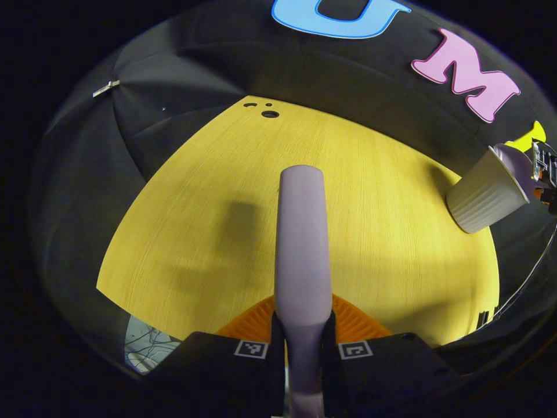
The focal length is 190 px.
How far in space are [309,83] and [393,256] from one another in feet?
2.02

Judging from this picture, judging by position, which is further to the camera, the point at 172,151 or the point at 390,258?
the point at 172,151

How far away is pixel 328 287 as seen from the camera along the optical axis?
4.03 inches

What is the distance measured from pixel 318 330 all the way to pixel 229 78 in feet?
2.56

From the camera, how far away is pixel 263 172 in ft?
1.18

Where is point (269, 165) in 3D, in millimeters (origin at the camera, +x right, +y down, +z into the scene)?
(-20, -101, 373)

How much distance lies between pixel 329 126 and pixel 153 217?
541 mm

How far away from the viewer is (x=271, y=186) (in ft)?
1.12

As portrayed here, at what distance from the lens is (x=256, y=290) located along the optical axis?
233 millimetres

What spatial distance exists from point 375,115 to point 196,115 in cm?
64.7

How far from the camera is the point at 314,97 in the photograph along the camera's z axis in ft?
1.72

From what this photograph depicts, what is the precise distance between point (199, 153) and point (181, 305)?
336 millimetres

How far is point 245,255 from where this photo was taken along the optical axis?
0.860ft

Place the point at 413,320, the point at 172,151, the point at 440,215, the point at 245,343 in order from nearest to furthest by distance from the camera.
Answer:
1. the point at 245,343
2. the point at 413,320
3. the point at 440,215
4. the point at 172,151

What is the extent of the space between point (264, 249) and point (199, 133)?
0.37 meters

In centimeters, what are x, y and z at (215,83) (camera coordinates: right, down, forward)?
(-24.9, -51.5, 50.0)

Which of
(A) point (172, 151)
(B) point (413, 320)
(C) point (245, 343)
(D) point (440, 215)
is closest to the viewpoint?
(C) point (245, 343)

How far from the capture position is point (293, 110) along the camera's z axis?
21.76 inches

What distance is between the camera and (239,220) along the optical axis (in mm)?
293

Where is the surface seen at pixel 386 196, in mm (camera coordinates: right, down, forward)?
(247, -34, 376)

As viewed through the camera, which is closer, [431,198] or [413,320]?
[413,320]

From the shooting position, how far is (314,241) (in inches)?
4.45

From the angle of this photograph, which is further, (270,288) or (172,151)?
(172,151)
